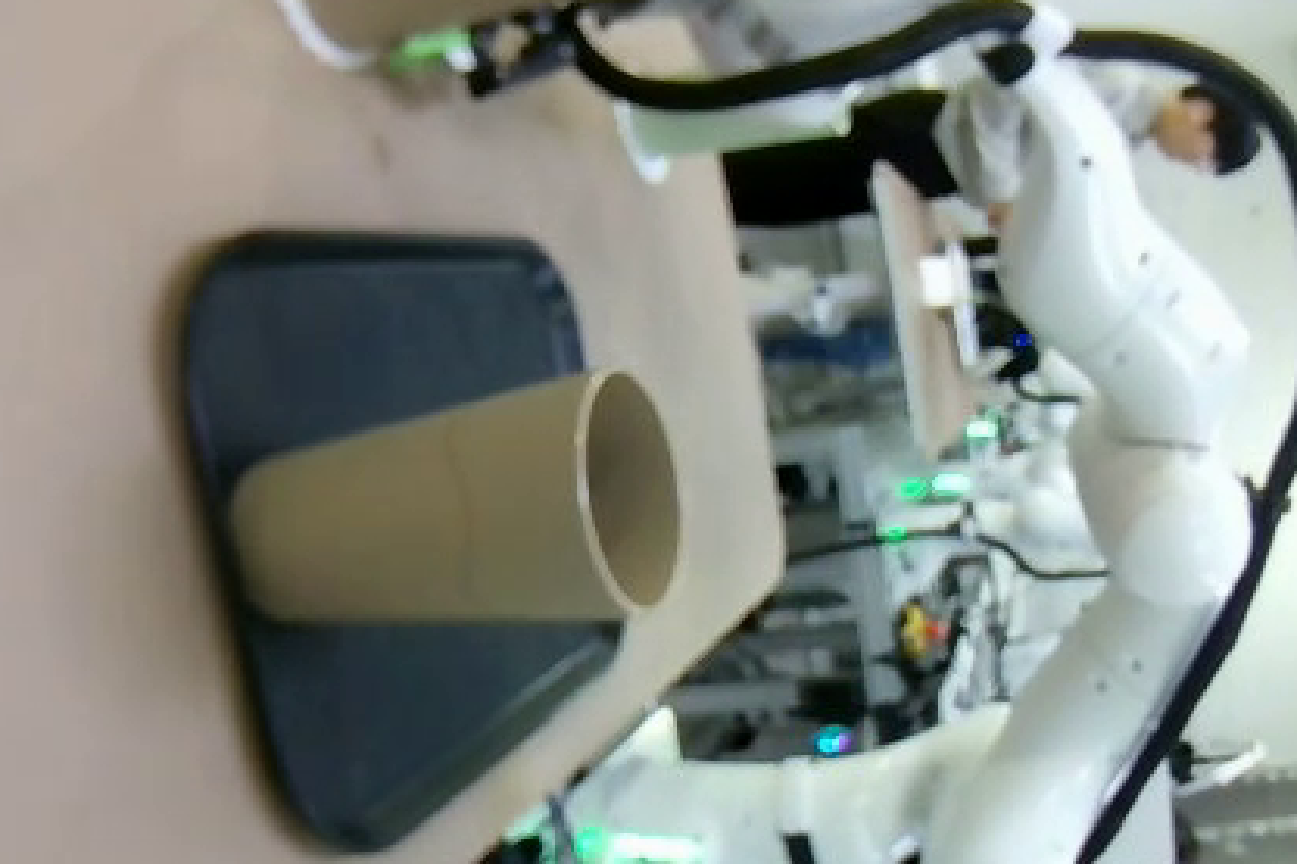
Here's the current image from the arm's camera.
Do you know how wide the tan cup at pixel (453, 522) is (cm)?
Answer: 7.4 cm
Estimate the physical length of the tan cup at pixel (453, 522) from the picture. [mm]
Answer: 170 mm
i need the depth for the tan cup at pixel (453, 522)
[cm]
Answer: 36.5 cm
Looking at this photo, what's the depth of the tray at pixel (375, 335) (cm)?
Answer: 51.7 cm
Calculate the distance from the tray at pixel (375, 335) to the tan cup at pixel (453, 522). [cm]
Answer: 19.0 cm
